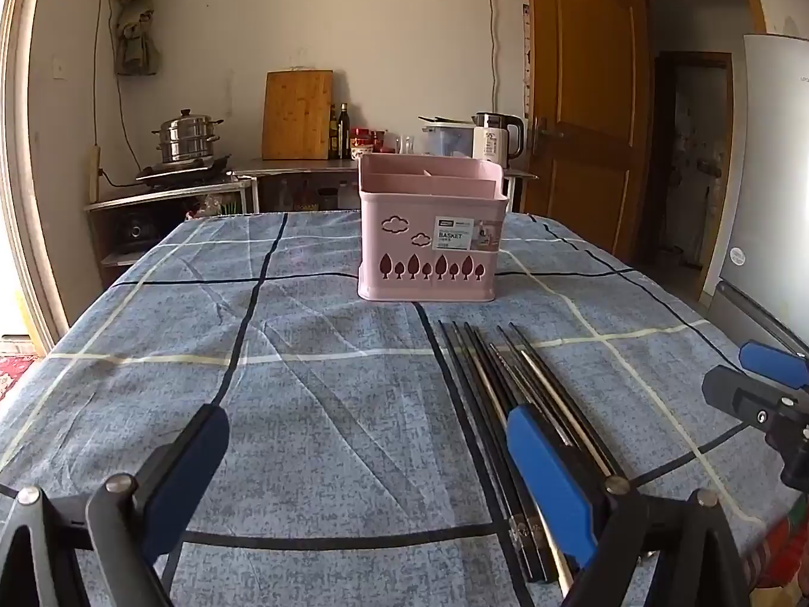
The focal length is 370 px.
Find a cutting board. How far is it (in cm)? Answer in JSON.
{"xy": [296, 118], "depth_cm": 147.9}
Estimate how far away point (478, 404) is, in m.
0.233
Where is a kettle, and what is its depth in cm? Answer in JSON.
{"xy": [490, 134], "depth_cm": 123.0}
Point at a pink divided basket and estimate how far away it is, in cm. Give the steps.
Position in the image: (431, 214)
Edge pixels: (361, 227), (501, 228)
Apparent span = √((501 − 361)² + (228 − 227)²) = 140 px
Real span ≈ 13.8 cm
Depth = focal length × real span ÷ apparent span = 370 × 13.8 ÷ 140 = 36.5 cm
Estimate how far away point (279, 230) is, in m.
0.577
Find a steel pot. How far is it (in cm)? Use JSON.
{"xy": [187, 136], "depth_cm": 120.9}
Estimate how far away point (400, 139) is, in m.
1.513
